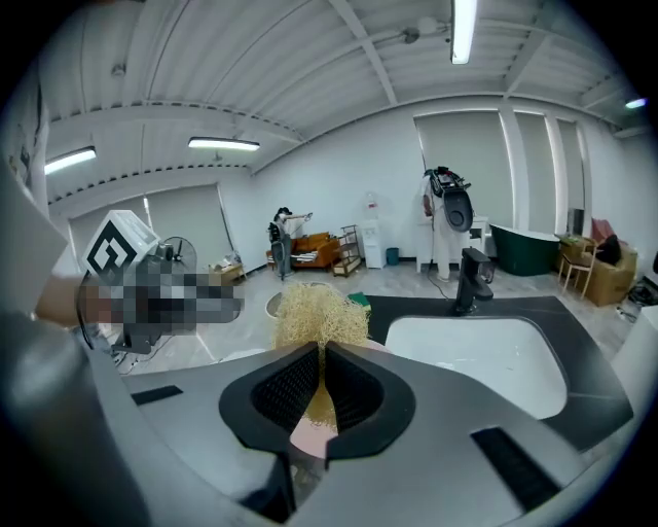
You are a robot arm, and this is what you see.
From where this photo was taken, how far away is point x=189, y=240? Around 8.5 feet
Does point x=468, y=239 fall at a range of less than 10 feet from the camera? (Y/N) Y
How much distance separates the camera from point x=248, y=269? Around 11.8 feet
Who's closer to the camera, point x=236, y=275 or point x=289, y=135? Point x=289, y=135
